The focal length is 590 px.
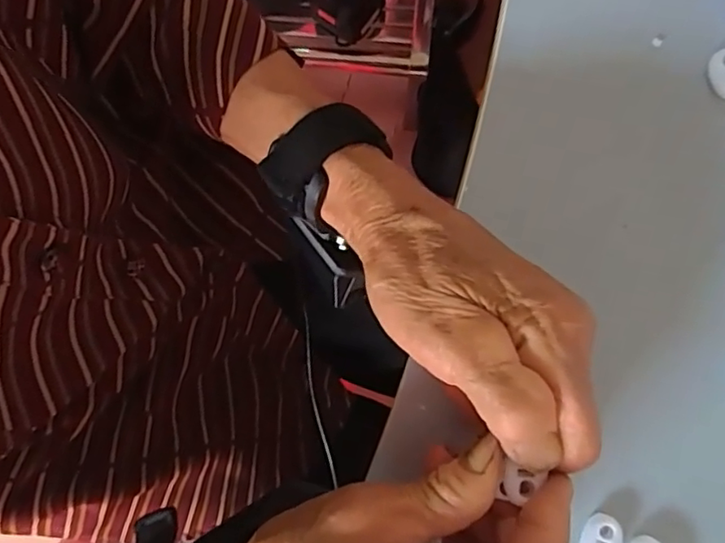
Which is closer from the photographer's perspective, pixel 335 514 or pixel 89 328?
pixel 335 514

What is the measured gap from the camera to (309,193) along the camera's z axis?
0.829ft

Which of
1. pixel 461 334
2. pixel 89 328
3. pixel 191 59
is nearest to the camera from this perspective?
pixel 461 334

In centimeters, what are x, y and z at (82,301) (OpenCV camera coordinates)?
(-13.9, 1.5, 29.1)

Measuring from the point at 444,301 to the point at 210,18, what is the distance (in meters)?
0.177

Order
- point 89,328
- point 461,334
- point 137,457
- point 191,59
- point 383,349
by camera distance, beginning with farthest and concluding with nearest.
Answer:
point 383,349 > point 137,457 > point 89,328 > point 191,59 > point 461,334

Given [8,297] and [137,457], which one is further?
[137,457]

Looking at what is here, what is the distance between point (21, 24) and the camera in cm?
23.9

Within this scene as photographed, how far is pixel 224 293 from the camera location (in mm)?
395

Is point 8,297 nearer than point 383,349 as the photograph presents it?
Yes

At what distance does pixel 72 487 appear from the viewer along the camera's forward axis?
0.355m

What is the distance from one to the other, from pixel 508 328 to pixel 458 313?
0.057ft

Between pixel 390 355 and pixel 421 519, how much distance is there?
260 mm

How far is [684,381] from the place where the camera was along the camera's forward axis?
0.252m

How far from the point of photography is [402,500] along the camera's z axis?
197mm

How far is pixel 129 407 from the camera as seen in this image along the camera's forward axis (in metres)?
0.368

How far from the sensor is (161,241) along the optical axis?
0.336 meters

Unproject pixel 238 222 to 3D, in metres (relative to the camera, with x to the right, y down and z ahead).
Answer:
(-0.082, -0.033, 0.389)

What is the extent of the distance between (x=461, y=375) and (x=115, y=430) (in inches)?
10.26

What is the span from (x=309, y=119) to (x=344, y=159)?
2.5cm

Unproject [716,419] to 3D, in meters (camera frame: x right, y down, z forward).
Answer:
(0.146, 0.061, 0.247)

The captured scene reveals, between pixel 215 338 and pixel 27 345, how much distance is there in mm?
145

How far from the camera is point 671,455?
0.815ft
